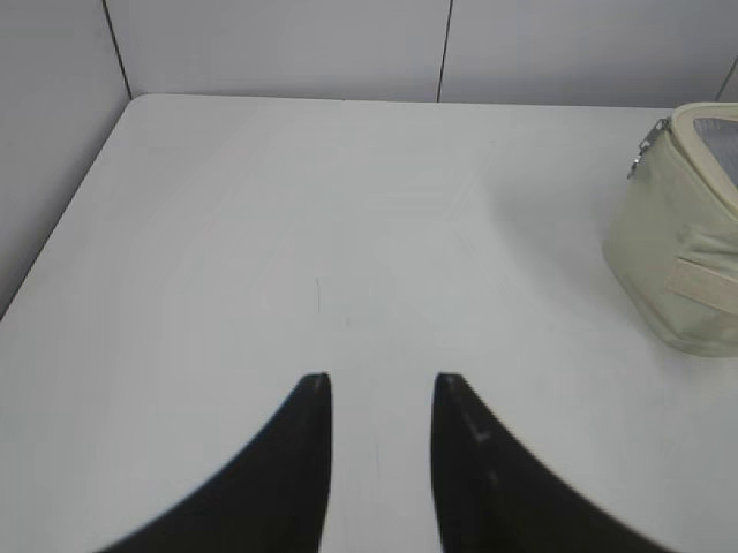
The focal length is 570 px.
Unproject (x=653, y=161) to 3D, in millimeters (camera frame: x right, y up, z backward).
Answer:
(209, 70, -420)

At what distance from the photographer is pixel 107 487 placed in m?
0.35

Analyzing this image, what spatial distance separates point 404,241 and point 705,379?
251mm

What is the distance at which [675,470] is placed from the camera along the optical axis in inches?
14.32

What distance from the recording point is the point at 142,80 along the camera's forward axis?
0.68m

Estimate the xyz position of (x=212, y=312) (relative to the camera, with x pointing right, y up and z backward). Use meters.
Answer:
(-0.121, -0.043, -0.441)

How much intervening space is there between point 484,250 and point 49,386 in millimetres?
351

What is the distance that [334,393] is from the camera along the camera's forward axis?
0.39 m

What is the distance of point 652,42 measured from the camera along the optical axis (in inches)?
27.55

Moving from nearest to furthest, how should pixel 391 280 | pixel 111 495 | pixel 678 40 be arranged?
pixel 111 495 < pixel 391 280 < pixel 678 40

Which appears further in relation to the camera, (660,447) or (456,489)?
(660,447)

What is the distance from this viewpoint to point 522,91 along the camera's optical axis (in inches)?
28.91

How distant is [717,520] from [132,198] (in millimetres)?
519

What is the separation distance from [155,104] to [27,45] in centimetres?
17.1

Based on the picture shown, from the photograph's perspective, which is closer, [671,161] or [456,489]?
[456,489]

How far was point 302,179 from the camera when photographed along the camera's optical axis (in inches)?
22.07

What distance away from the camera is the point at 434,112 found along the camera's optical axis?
651mm
